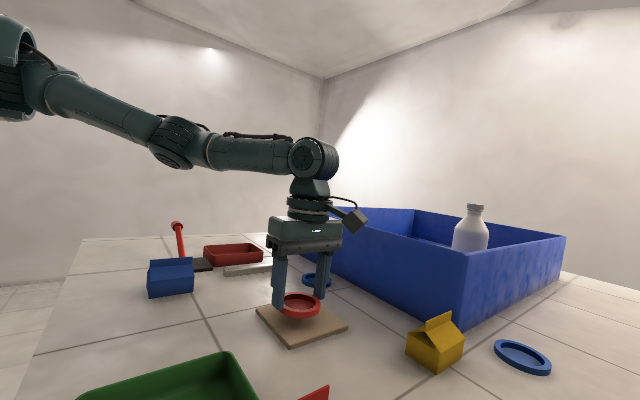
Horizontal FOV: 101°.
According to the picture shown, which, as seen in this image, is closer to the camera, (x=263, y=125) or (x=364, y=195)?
(x=364, y=195)

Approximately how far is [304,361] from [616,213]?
6.018 feet

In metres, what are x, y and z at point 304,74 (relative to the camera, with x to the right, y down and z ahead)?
(-0.185, -1.498, 3.161)

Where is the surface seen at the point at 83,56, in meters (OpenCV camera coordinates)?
(-1.792, -1.087, 2.006)

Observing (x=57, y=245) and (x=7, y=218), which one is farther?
(x=57, y=245)

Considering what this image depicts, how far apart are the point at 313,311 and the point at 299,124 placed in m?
3.03

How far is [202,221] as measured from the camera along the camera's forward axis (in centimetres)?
268.0

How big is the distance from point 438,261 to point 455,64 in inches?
83.65

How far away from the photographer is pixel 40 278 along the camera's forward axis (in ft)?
6.64

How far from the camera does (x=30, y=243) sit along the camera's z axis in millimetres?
1966

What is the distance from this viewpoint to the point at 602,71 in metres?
1.41

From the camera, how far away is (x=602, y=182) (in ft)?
4.55

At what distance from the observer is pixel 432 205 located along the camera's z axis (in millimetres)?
2128

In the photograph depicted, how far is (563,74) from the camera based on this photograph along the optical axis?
5.017 ft

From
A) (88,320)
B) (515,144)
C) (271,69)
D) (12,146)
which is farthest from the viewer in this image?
(271,69)

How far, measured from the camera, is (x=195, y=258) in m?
0.64

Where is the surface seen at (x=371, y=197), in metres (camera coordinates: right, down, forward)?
(0.514, -0.025, 2.640)

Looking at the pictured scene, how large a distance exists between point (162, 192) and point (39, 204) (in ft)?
2.61

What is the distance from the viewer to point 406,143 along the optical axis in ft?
7.69

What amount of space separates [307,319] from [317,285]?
5.4cm

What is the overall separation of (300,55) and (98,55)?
1709mm

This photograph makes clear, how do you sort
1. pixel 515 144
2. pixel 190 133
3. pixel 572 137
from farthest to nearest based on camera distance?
pixel 515 144 > pixel 572 137 > pixel 190 133

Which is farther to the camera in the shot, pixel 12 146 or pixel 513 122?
pixel 12 146
